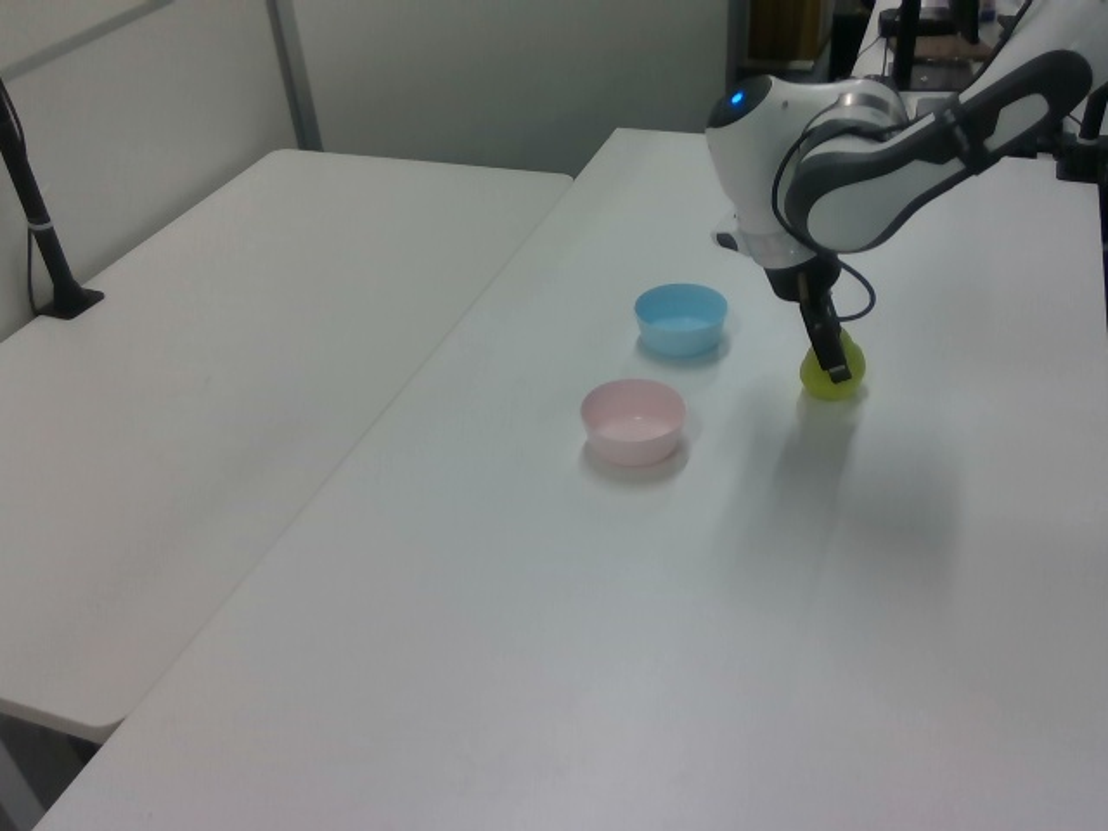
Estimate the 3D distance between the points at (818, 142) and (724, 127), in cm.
9.0
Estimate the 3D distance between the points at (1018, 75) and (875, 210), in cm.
14.8
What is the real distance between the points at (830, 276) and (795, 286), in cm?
3.7
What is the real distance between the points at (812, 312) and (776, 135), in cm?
21.6
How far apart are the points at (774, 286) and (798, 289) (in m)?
0.03
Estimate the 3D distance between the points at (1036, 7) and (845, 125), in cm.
17.2
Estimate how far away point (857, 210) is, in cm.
90.1
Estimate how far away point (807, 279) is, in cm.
108.7
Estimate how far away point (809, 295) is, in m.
1.10
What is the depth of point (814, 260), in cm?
108.0
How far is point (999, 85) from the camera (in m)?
0.83
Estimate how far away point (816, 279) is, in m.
1.09
